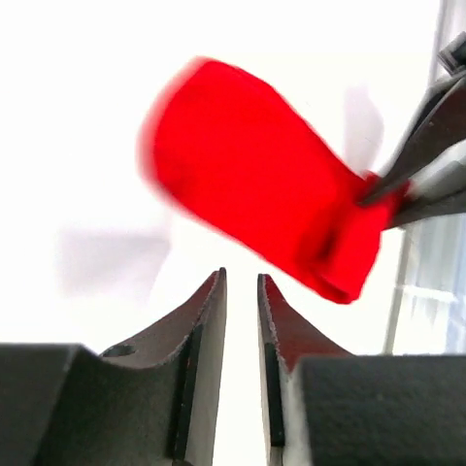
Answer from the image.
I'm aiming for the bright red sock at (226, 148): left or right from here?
Left.

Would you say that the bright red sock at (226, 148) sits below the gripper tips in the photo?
No.

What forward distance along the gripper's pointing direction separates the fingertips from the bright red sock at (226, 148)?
8.6 centimeters.

